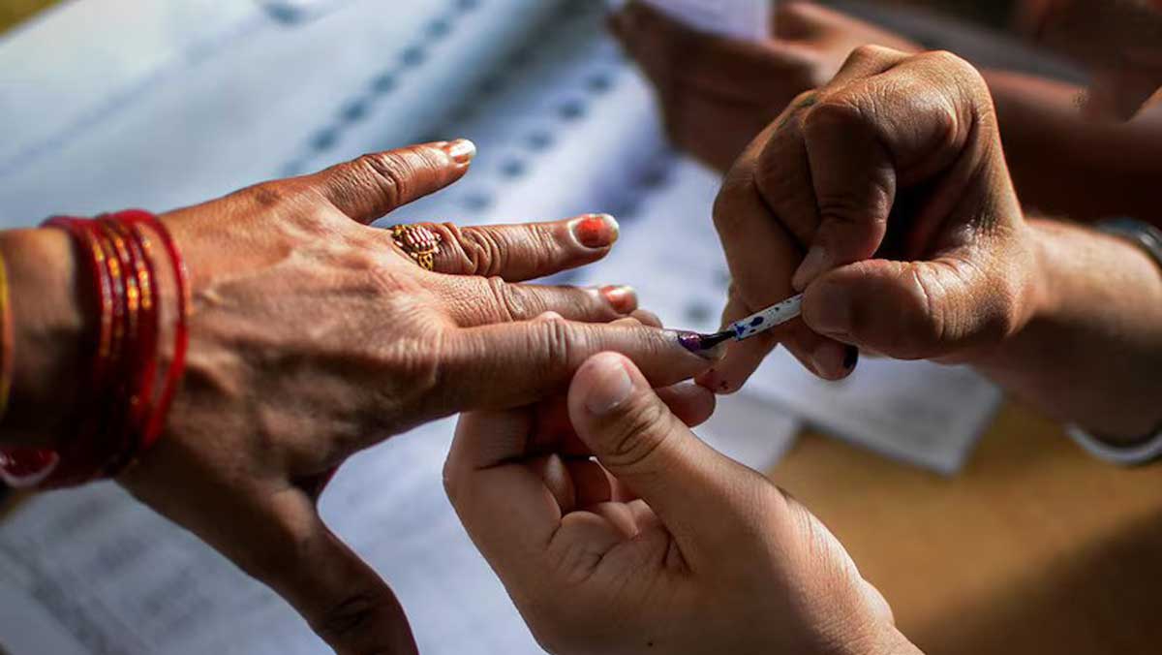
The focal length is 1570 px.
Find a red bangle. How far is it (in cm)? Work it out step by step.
Pixel: (178, 326)
Edge pixels: (152, 214), (159, 438)
Size in the image = √((159 - 152)² + (438 - 214)²) = 224 px
Real size ≈ 5.9 cm
Distance = focal length · real size / size in the image = 1570 · 5.9 / 224 = 41.4 cm
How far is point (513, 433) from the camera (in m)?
0.475
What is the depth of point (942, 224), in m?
0.526
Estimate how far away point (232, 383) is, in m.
0.422
